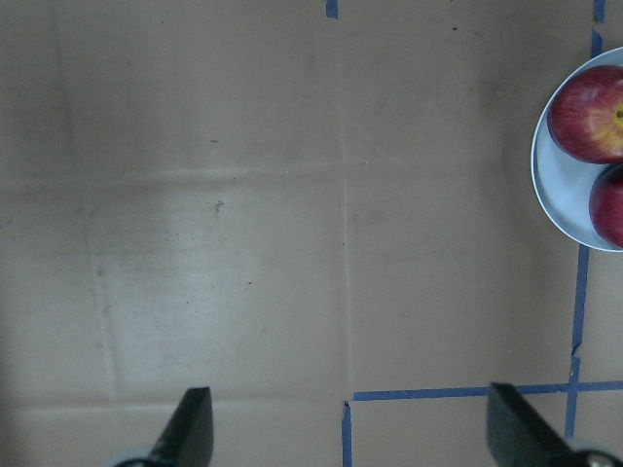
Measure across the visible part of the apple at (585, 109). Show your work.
Physical size: about 7.1 cm
Opposite edges: (585, 71), (585, 161)
Size in the image = 161 - 71 = 90 px
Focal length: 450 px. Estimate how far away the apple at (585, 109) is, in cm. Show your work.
Depth = focal length * physical size / size in the image = 450 * 7.1 / 90 = 35.5 cm
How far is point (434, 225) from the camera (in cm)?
43.3
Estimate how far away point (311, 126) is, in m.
0.41
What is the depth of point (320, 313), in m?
0.45
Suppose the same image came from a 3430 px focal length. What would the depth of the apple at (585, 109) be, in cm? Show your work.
Depth = focal length * physical size / size in the image = 3430 * 7.1 / 90 = 270.6 cm
